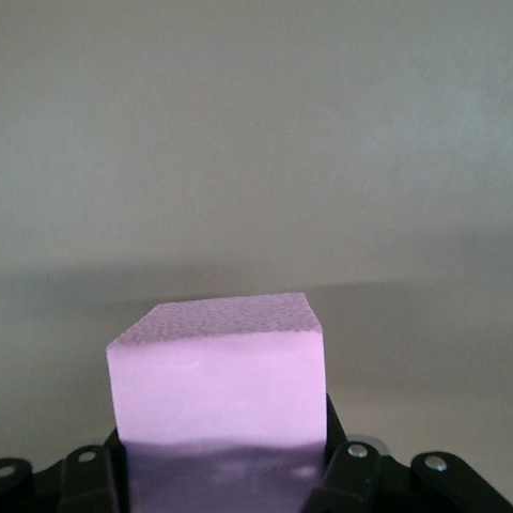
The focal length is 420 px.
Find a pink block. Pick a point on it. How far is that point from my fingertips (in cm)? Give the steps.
Where the fingertips would meet: pixel (233, 408), depth ≈ 16.4 cm
Pink block: pixel (219, 378), depth ≈ 11.1 cm
Forward = object depth - fingertip depth = 11.1 - 16.4 = -5.3 cm
Right of the fingertips ≈ 0.0 cm
Down from the fingertips ≈ -2.7 cm
Total distance = sqrt(forward^2 + right^2 + down^2) = sqrt((-5.3)^2 + 0.0^2 + (-2.7)^2) = 5.9 cm
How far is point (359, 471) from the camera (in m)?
0.103
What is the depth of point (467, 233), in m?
0.246
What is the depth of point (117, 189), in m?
0.250
